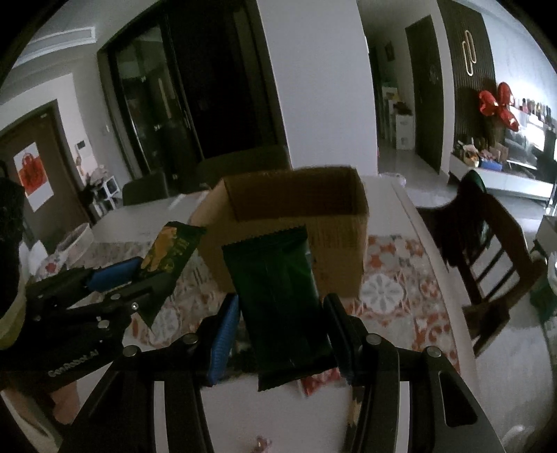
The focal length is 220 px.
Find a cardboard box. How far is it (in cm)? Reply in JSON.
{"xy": [326, 199], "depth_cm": 36.0}
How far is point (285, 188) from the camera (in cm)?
36.1
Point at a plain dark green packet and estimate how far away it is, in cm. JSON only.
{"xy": [269, 269], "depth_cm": 11.5}
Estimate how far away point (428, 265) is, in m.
0.32
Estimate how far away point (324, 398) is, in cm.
20.1
